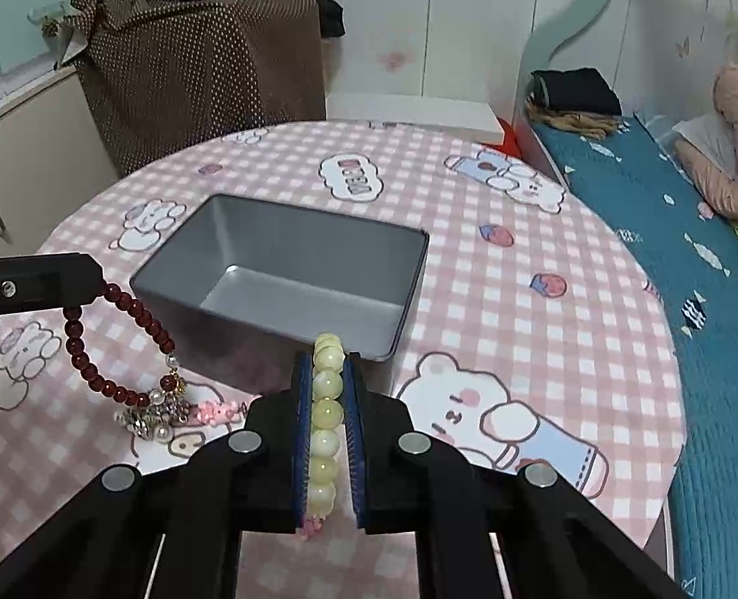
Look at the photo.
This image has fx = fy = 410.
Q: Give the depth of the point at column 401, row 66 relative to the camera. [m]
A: 1.360 meters
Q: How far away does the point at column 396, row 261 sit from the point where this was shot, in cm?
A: 24.7 centimeters
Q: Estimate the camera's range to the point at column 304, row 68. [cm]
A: 97.3 centimeters
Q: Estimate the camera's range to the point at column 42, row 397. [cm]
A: 20.4 centimeters
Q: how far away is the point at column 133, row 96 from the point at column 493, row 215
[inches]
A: 35.0 inches
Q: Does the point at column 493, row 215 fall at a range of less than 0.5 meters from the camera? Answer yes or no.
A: yes
